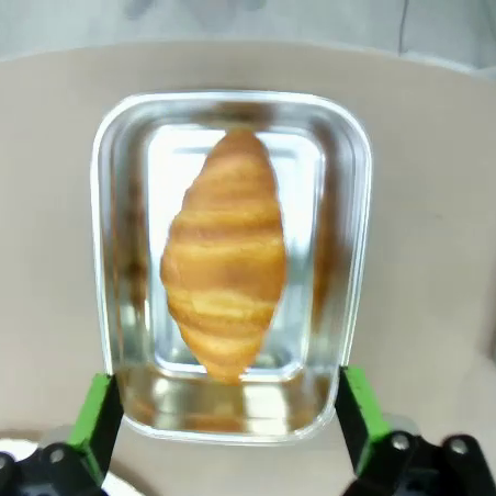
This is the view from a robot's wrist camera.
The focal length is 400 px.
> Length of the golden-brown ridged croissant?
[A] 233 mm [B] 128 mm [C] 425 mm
B
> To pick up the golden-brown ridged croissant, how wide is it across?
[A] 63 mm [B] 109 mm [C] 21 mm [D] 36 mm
A
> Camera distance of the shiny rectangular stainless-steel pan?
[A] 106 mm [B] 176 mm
B
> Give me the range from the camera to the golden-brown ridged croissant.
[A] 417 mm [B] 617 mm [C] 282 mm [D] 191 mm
D
